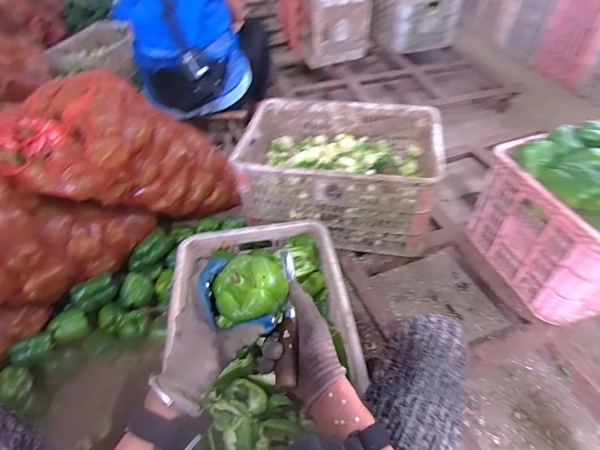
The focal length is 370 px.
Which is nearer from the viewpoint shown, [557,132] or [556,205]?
[556,205]

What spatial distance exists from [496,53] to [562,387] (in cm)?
208.7

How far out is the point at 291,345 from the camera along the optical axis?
0.428 metres

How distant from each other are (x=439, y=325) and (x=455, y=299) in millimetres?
603

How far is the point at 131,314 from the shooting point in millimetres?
950

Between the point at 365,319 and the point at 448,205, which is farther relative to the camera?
the point at 448,205

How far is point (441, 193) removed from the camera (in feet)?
4.416

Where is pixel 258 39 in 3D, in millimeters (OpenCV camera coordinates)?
(-165, -735, 1435)

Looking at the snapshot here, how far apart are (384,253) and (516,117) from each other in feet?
3.851

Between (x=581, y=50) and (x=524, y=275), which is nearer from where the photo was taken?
(x=524, y=275)

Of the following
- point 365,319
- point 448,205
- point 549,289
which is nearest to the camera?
point 549,289

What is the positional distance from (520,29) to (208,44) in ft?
5.780

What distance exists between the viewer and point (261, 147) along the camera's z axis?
3.819 feet

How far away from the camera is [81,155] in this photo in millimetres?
793

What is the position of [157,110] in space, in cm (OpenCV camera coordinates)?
(-41.1, -33.1, 104.7)

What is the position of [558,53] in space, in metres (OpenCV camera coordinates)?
(1.322, -0.879, 1.870)

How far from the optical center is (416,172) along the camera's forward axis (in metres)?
1.120

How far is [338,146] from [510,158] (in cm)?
44.2

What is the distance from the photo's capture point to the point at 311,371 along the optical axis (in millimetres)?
400

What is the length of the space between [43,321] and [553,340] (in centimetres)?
123.3

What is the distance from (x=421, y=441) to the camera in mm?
419

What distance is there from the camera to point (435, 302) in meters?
1.031

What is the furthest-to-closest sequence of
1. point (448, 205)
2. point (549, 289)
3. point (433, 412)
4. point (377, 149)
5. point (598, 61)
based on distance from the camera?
point (598, 61), point (448, 205), point (377, 149), point (549, 289), point (433, 412)
